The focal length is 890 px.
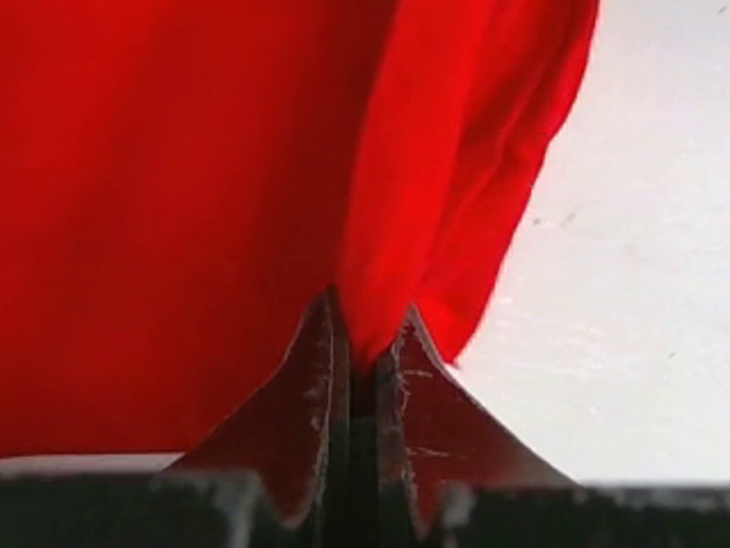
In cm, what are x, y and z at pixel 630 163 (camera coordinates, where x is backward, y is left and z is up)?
(-19.5, -5.9, 2.5)

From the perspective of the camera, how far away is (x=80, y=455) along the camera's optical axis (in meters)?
0.165

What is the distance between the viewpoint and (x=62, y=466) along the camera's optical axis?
16.4 cm

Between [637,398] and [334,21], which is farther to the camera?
[637,398]

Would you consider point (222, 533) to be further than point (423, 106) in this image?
No

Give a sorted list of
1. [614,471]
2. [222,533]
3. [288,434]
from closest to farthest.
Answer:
[222,533] → [288,434] → [614,471]

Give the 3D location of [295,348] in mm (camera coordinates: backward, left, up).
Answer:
(-120, 9, -10)

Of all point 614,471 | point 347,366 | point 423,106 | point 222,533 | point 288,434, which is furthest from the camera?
point 614,471

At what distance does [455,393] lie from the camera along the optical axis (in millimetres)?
102

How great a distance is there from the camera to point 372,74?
174 millimetres

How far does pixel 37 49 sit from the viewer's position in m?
0.160

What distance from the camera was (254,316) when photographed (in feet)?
0.558

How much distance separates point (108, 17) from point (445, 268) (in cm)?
8.1

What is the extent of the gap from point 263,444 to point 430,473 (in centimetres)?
1.8

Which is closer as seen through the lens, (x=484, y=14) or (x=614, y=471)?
(x=484, y=14)

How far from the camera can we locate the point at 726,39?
20.0cm

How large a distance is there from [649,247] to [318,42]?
0.086 meters

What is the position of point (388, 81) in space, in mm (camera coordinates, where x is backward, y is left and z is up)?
(-168, -5, 37)

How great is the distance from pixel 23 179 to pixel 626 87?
0.126 metres

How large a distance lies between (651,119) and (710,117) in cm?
1.5

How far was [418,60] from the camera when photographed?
6.63 inches

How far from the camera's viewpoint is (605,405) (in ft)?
0.642

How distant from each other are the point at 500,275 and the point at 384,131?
0.044 meters
